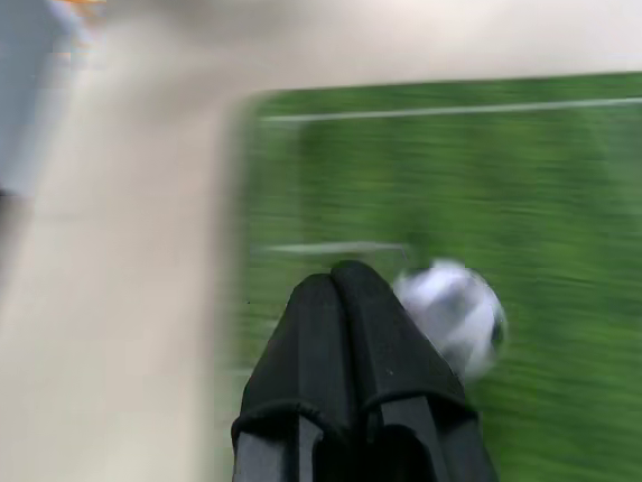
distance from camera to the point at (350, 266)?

9.0 cm

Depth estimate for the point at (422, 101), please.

15.8 cm

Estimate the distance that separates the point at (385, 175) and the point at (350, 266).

5.9 cm

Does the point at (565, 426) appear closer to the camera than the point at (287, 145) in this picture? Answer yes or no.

yes

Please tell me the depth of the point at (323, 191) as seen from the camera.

14.0 cm

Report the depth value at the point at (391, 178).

14.1 cm

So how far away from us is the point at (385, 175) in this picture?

14.1 cm

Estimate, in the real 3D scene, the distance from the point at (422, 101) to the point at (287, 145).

5.1 cm

